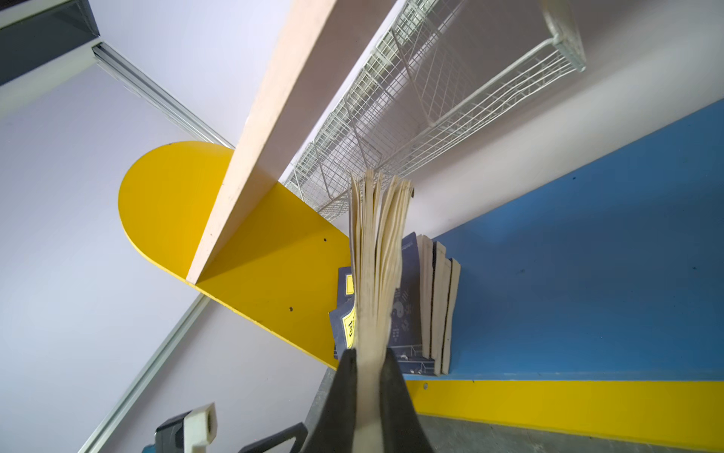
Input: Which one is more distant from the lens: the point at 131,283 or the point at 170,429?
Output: The point at 131,283.
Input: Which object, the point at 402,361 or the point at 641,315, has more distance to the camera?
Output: The point at 402,361.
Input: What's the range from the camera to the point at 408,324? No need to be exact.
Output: 281 millimeters.
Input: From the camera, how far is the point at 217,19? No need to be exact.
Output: 479 millimeters.
